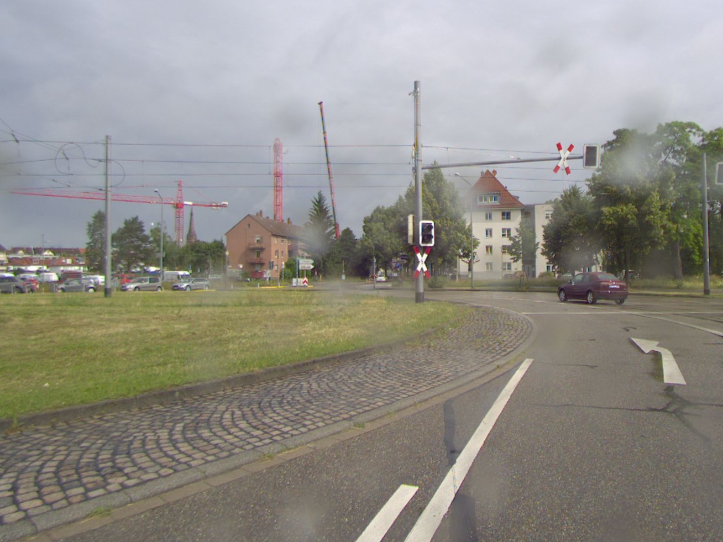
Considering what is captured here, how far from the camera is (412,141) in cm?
2160

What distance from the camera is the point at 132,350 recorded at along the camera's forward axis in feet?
28.3

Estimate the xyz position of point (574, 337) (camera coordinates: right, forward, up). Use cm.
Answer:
(434, 1073, -130)

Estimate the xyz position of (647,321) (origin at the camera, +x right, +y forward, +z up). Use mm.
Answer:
(7641, 13924, -1317)

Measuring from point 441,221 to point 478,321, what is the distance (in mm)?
39005

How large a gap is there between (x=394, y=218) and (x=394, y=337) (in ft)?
147

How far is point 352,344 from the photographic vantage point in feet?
28.2

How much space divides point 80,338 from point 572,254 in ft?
161

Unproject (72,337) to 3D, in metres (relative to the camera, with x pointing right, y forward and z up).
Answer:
(-5.00, 10.07, -1.10)

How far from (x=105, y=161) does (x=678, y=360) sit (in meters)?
31.2

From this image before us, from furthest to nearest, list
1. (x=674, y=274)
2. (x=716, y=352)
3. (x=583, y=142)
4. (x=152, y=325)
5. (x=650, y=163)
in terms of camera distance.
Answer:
(x=674, y=274)
(x=650, y=163)
(x=583, y=142)
(x=152, y=325)
(x=716, y=352)

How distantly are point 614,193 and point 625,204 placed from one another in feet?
6.25

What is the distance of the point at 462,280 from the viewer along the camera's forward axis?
59993 millimetres

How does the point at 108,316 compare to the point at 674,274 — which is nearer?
the point at 108,316

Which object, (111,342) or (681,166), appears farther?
(681,166)

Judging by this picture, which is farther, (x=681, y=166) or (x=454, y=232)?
(x=454, y=232)

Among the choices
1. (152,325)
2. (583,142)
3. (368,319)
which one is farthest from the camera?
(583,142)

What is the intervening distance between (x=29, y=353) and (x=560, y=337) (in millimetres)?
8940

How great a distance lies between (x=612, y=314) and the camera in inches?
611

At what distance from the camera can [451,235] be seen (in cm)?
5100

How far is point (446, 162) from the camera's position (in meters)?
21.7

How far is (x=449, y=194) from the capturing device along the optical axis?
53650 mm

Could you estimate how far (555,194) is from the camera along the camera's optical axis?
53353 mm
